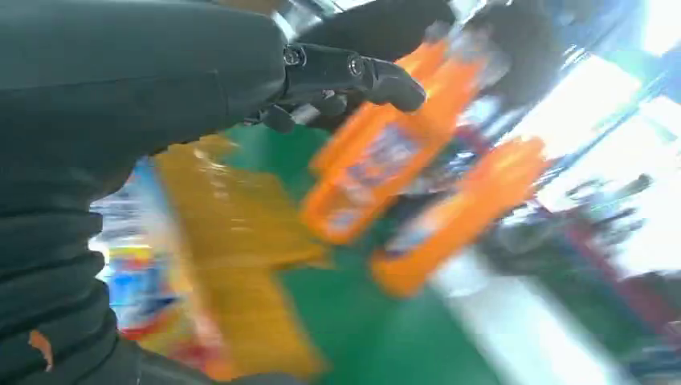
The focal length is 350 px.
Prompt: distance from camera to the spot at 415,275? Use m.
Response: about 0.527 metres

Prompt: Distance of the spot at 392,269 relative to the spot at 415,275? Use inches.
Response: about 1.4 inches

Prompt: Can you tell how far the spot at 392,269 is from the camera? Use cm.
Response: about 53.3 centimetres

